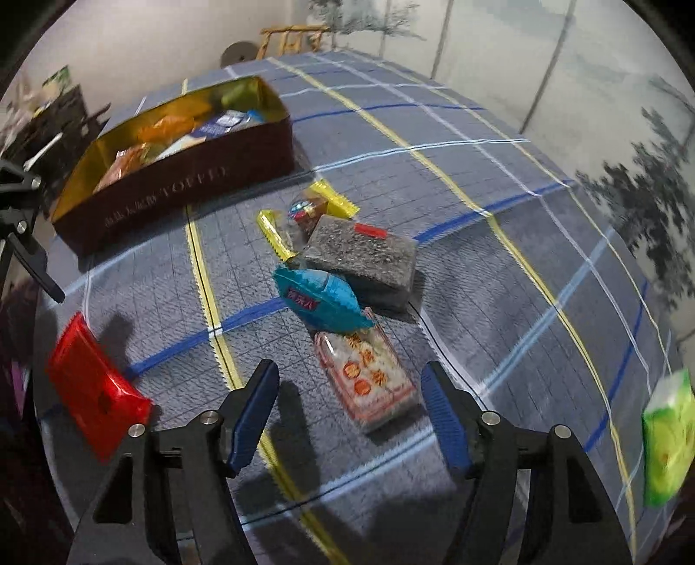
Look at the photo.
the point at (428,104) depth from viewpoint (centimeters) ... 32.6
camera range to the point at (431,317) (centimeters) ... 15.3
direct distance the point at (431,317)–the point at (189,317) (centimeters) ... 14.5
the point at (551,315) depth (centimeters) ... 16.2
